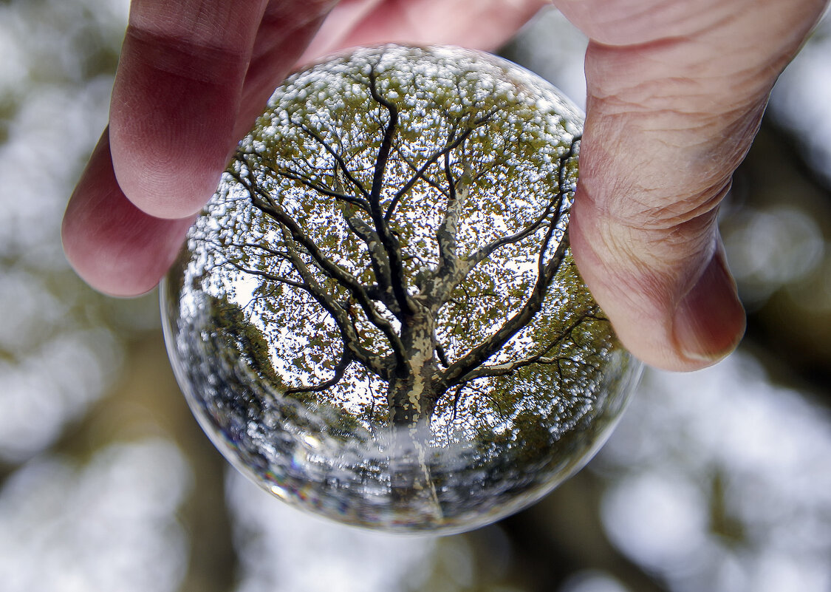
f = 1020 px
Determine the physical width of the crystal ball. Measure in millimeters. About 69 mm
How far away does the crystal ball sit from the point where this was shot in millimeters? About 141 mm
